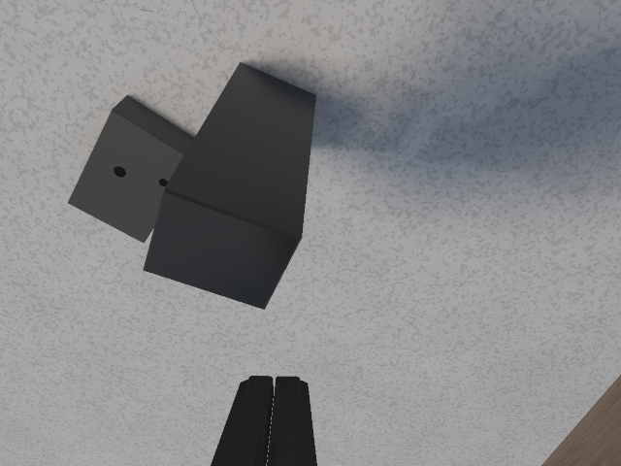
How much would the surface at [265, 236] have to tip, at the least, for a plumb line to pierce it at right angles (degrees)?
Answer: 0 degrees.
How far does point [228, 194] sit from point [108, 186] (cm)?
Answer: 13 cm.
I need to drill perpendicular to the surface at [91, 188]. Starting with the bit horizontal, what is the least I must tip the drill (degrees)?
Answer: 90 degrees.
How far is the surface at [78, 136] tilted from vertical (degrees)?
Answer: 90 degrees.
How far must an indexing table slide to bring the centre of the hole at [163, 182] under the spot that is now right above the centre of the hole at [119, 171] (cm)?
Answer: 2 cm.
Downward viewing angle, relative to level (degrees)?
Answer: 54 degrees.
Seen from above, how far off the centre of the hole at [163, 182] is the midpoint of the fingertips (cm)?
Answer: 7 cm.
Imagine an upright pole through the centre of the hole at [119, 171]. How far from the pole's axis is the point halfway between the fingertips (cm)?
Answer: 9 cm.
